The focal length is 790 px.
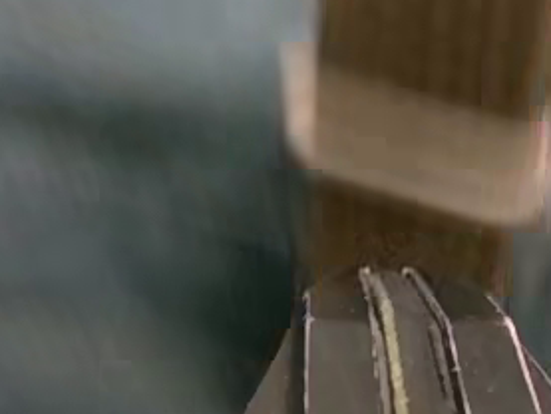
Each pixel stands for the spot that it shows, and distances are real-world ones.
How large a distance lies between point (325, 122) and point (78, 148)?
8.6 centimetres

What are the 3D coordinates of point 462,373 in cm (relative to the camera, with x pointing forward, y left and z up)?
(6.5, -1.6, -1.4)

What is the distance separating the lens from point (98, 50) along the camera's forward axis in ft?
0.631

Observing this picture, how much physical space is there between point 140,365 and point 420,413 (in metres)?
0.095

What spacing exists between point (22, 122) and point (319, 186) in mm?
91

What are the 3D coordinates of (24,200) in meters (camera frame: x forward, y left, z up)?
(0.165, 0.050, 0.001)

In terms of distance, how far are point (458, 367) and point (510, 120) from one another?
0.043 metres

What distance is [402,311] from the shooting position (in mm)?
74

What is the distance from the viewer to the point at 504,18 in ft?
0.317

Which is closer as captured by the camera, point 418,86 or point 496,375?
point 496,375

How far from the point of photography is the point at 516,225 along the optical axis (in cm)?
10.0

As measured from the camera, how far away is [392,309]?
0.246 ft

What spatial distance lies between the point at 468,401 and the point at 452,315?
0.45 inches

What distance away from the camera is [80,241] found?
0.163 meters

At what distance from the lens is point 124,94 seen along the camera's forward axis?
0.186m

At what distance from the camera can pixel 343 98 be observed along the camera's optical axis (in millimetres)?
104

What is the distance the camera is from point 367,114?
4.06 inches

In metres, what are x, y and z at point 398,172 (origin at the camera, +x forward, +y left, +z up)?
(0.103, -0.016, 0.005)

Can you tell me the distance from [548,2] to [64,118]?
0.114 m
